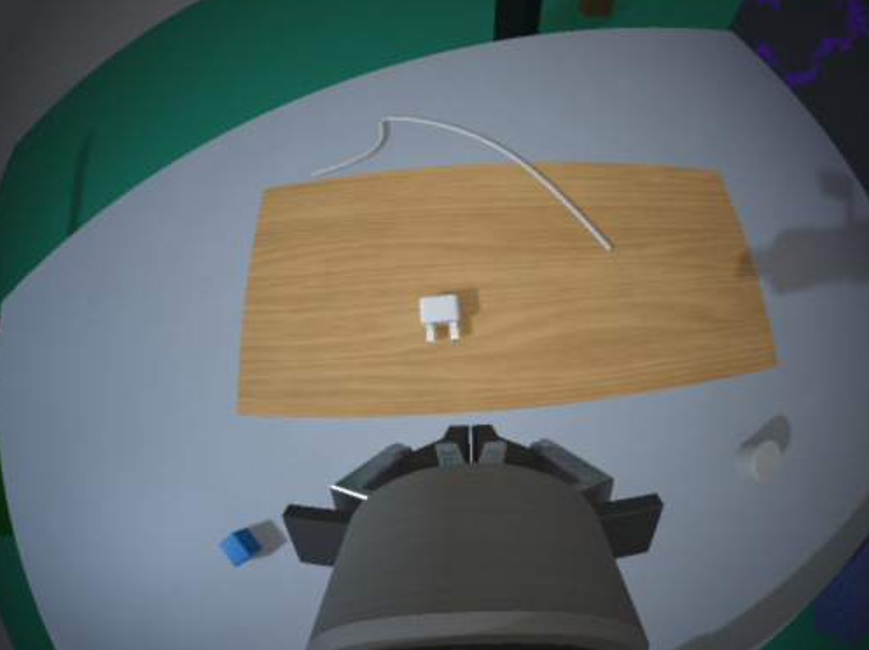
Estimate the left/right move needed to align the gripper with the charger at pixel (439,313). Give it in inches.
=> left: 1.0in
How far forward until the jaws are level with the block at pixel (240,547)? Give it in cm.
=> 10.0cm
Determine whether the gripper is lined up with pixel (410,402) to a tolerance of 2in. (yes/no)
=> no
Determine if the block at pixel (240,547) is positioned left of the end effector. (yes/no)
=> yes
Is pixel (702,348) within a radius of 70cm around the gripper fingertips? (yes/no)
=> yes
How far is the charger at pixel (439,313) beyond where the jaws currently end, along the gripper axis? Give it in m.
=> 0.226m
